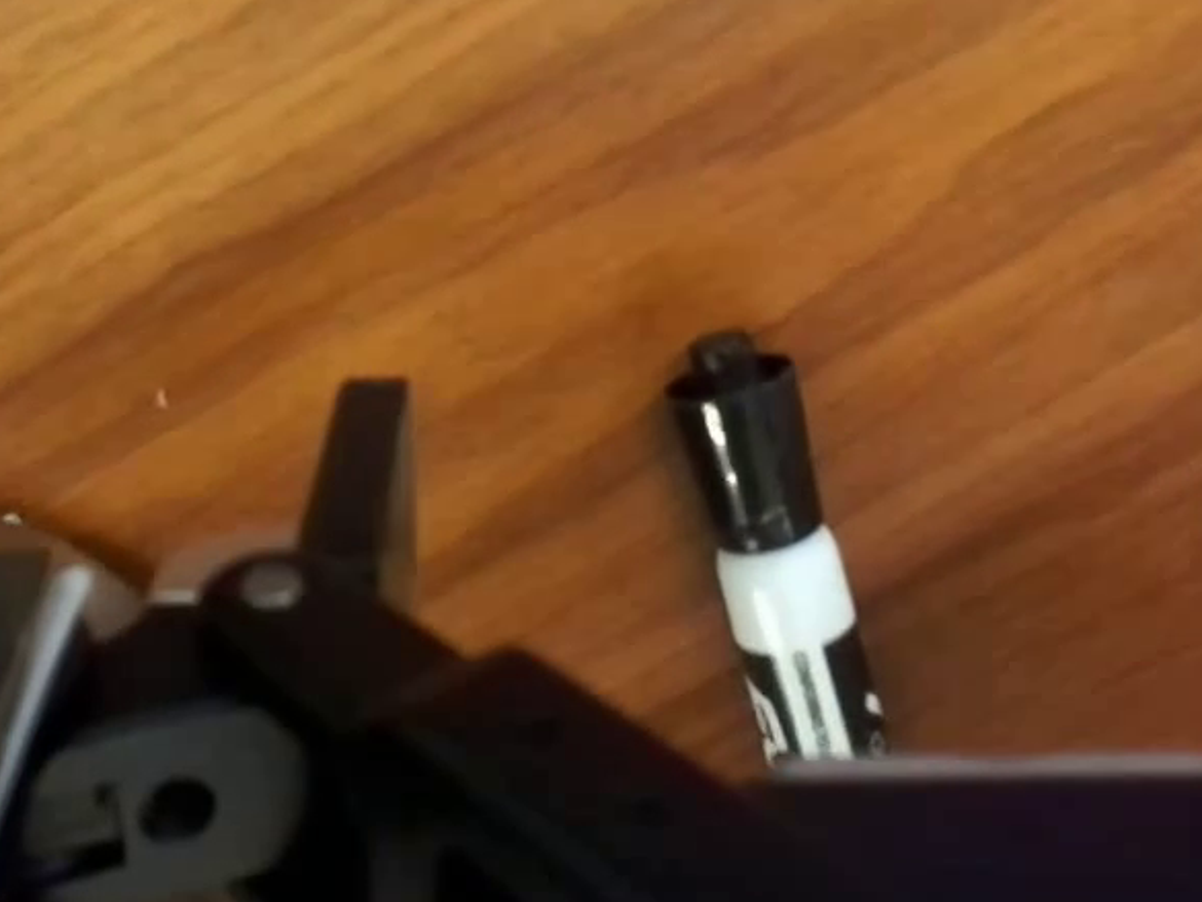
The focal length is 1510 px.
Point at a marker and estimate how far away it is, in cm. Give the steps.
Pixel: (734, 401)
Opposite edges: (717, 564), (831, 535)
Apparent span = sqrt((831 - 717)**2 + (564 - 535)**2) = 118 px
Real span ~ 1.7 cm
Depth = focal length * real span / apparent span = 1510 * 1.7 / 118 = 21.8 cm
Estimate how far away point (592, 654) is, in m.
0.23
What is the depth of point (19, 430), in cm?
22.6
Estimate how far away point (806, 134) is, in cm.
21.3
